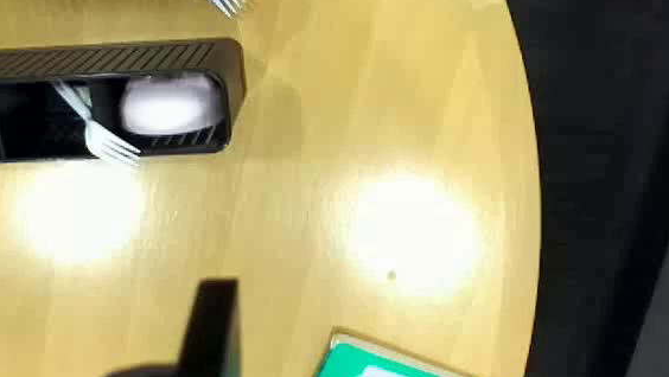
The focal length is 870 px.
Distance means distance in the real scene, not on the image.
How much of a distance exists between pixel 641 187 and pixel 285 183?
2.481 ft

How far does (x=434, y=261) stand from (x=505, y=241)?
0.219 feet

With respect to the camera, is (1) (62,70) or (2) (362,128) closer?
(1) (62,70)

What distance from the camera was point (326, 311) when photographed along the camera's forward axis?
2.706 feet

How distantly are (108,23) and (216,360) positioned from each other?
626 mm

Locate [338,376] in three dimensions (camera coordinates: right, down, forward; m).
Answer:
(0.004, 0.184, 0.844)

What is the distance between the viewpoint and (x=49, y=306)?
0.82 metres

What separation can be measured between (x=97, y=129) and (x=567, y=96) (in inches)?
31.84

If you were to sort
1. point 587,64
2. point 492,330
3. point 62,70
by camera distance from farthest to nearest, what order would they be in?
point 587,64, point 492,330, point 62,70

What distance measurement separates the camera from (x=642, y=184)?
1.33m

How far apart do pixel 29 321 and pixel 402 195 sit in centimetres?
38.1

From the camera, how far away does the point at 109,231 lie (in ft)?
2.59

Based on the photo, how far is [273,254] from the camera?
0.80 metres

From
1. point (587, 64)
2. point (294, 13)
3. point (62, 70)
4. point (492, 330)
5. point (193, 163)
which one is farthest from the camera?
point (587, 64)

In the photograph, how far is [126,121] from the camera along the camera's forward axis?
626mm

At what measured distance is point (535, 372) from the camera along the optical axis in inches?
57.96

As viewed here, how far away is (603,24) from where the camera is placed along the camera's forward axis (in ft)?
4.08

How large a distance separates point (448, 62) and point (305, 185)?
6.46 inches

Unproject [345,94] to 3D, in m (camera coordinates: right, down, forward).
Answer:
(0.009, -0.079, 0.736)

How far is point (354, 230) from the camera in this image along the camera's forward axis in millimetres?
790

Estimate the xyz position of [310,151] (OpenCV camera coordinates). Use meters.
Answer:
(-0.022, -0.032, 0.757)

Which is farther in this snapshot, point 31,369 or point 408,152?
point 31,369

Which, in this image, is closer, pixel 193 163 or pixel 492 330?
pixel 193 163
